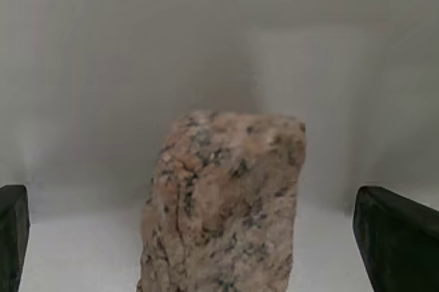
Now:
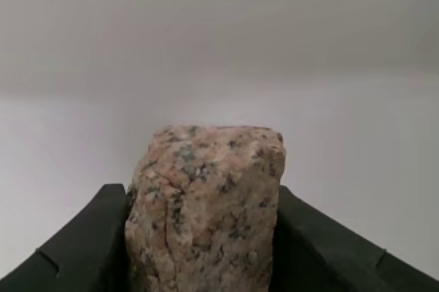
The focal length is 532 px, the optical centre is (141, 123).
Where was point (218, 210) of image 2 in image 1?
[229, 195]
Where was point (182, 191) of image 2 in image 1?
[195, 175]
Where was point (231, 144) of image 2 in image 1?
[249, 130]
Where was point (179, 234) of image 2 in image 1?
[189, 217]
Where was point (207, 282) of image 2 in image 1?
[218, 268]
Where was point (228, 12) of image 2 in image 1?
out of view
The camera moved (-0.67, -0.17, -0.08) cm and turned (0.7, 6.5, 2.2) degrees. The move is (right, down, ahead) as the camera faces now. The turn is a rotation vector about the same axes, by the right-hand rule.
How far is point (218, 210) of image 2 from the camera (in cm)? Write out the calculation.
Same point in image 1: (229, 195)
Lens distortion: small
Corrected for the turn = (229, 195) rotated by (-0.7, -6.5, -2.2) degrees = (171, 198)
Disparity in x = 171 - 218 = -47 px
Pixels from centre = 171 - 141 = 30 px
Depth = (focal length · move right - pixels from centre · move ahead) / disparity = (532 · (-0.67) - 30 · (-0.08)) / (-47) = (-356.44 - (-2.4)) / (-47) = -354.04 / (-47) = 7.5 cm
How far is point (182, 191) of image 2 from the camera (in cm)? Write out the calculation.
Same point in image 1: (195, 175)
Lens distortion: small
Corrected for the turn = (195, 175) rotated by (-0.7, -6.5, -2.2) degrees = (137, 180)
Disparity in x = 137 - 182 = -45 px
Pixels from centre = 137 - 141 = -4 px
Depth = (focal length · move right - pixels from centre · move ahead) / disparity = (532 · (-0.67) - (-4) · (-0.08)) / (-45) = (-356.44 - 0.32) / (-45) = -356.76 / (-45) = 7.9 cm
